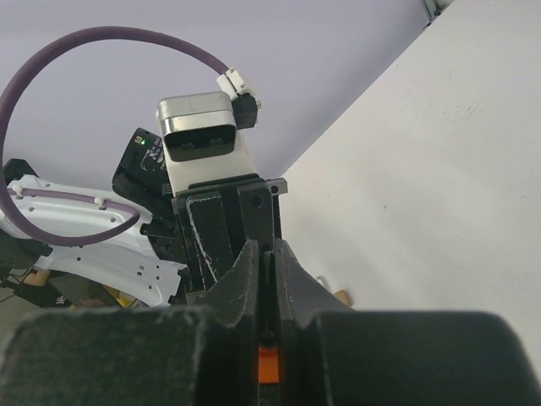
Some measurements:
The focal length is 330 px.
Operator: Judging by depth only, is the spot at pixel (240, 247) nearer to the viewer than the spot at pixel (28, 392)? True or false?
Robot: False
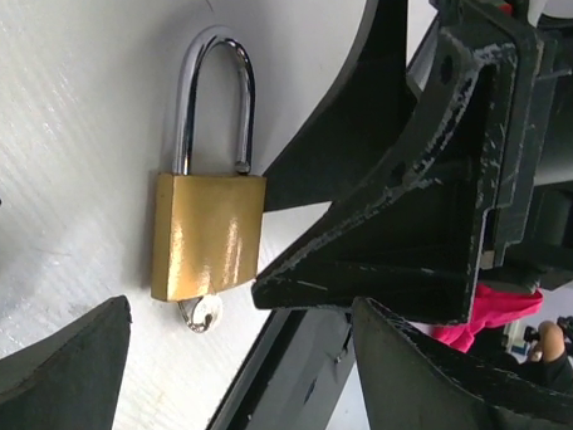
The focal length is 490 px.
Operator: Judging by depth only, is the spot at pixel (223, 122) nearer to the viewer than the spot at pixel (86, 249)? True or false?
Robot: False
